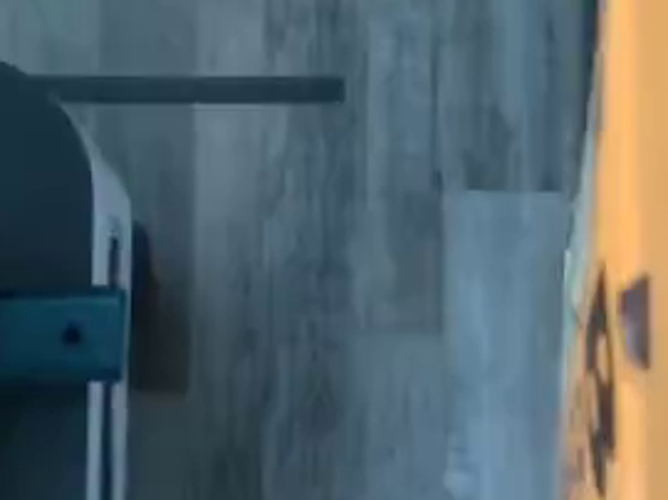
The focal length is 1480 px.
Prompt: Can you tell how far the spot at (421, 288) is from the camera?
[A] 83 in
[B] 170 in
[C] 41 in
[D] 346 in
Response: [C] 41 in

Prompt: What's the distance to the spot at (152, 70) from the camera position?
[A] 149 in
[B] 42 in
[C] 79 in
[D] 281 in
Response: [B] 42 in

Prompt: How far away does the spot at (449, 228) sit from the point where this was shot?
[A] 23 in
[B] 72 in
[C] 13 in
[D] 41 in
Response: [D] 41 in

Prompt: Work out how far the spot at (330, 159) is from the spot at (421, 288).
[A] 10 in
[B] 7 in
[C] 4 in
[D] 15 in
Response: [C] 4 in

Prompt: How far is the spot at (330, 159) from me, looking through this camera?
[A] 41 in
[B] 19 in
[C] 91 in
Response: [A] 41 in

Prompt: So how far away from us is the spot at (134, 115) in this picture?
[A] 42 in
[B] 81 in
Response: [A] 42 in

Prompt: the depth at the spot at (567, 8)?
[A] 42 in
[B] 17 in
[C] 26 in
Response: [A] 42 in

